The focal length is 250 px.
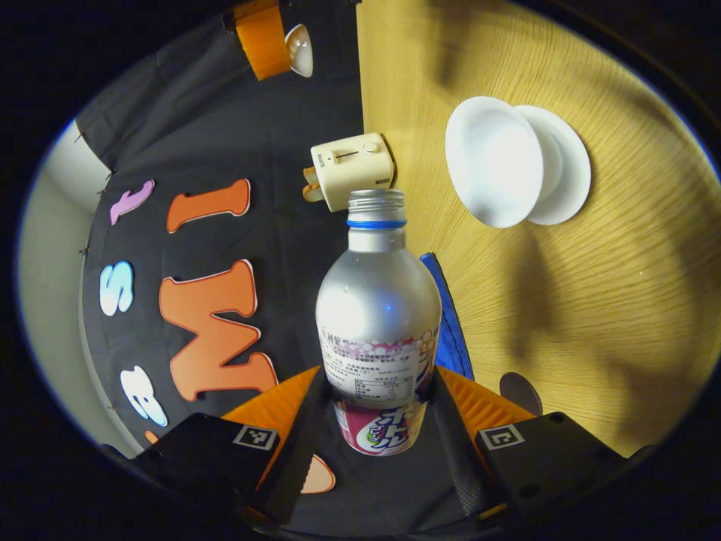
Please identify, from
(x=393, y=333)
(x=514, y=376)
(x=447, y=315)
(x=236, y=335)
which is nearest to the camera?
(x=393, y=333)

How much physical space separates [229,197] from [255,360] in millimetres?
449

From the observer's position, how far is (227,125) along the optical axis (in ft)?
1.56

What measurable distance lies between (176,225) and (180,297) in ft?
0.73

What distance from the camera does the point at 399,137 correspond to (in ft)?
1.16

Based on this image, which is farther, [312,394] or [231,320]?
[231,320]

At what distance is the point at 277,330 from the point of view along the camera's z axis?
509 millimetres

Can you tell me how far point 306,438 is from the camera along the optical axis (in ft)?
0.25

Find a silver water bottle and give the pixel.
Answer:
[379, 300]

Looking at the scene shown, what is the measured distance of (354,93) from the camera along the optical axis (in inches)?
20.63

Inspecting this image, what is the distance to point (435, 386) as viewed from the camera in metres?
0.11

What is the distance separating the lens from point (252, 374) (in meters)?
0.44

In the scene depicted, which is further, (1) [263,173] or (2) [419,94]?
(1) [263,173]

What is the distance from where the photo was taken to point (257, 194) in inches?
20.74

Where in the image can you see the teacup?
(493, 162)

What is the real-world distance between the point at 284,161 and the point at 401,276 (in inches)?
22.54

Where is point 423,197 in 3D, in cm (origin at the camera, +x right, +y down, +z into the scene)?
(9.8, -13.0, 35.0)

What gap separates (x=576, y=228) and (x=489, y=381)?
0.841 feet

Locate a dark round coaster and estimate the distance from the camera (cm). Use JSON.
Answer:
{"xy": [520, 391], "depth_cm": 18.5}

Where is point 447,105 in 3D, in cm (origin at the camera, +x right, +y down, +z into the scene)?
(9.0, -20.4, 18.9)
